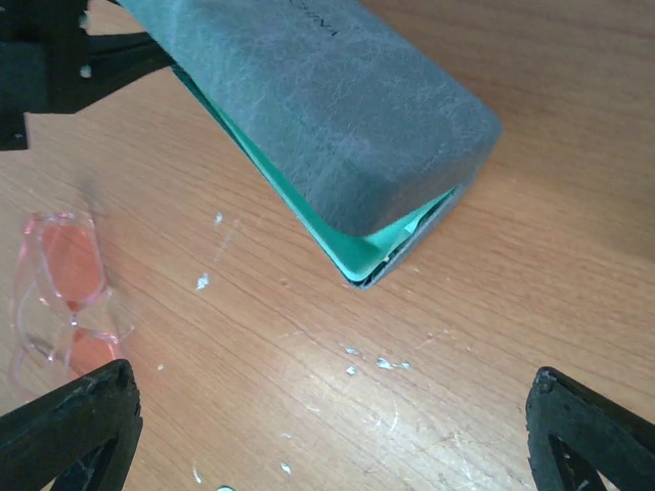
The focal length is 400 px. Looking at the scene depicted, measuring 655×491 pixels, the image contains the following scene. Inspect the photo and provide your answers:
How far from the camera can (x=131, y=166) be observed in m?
0.257

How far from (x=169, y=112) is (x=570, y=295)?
0.735 feet

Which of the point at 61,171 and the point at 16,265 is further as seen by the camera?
the point at 16,265

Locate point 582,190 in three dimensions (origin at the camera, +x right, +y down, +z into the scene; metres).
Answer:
(0.086, -0.018, 0.134)

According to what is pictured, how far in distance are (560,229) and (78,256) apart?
0.309 metres

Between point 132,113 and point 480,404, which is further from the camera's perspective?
point 132,113

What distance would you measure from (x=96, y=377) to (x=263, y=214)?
0.429 ft

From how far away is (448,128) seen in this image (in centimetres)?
10.0

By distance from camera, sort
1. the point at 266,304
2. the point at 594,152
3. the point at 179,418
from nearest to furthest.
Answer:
the point at 594,152 → the point at 266,304 → the point at 179,418

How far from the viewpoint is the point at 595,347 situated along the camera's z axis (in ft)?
0.442

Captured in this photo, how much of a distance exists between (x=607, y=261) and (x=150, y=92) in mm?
249

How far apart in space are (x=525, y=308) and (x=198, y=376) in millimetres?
183

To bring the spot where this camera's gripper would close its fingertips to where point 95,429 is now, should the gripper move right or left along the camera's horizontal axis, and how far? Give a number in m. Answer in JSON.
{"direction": "left", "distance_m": 0.048}

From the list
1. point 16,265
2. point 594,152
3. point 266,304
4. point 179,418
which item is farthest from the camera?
point 16,265

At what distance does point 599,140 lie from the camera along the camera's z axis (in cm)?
13.1

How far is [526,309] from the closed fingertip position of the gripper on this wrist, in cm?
8.7

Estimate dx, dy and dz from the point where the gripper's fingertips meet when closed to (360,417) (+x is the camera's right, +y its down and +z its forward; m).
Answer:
(0.014, 0.047, 0.087)

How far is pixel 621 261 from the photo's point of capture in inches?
5.10

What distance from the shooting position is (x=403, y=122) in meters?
0.094

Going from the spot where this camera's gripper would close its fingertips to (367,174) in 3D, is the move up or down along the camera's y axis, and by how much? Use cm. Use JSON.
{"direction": "up", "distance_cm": 4.7}

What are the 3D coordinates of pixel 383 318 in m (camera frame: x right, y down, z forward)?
(0.024, 0.033, 0.174)

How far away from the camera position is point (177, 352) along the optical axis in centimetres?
24.4

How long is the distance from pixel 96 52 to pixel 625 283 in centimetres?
21.8

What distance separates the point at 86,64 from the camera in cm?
15.6

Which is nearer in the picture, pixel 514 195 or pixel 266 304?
pixel 514 195

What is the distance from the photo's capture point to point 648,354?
0.128 meters

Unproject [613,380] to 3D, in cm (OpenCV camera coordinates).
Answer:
(9.6, 4.6, 13.3)
